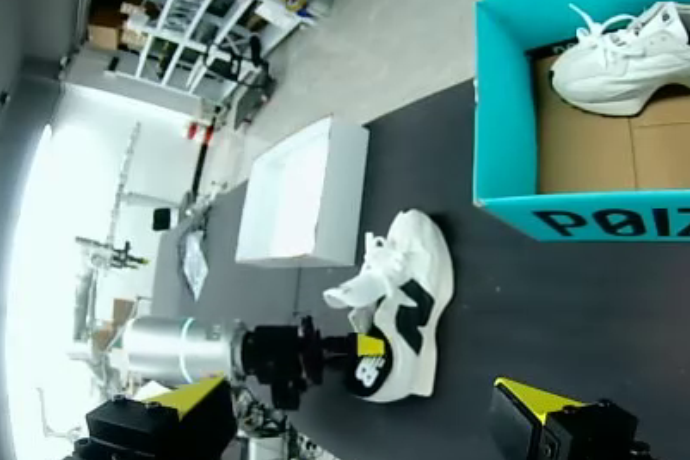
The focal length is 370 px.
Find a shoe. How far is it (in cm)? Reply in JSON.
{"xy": [398, 298], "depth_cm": 49.1}
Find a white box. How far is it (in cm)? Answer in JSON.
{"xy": [301, 211], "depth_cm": 88.1}
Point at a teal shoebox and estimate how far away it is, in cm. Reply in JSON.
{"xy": [527, 18], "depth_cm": 37.2}
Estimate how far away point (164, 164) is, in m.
4.37
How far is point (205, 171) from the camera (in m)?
4.81
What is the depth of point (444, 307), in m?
0.53
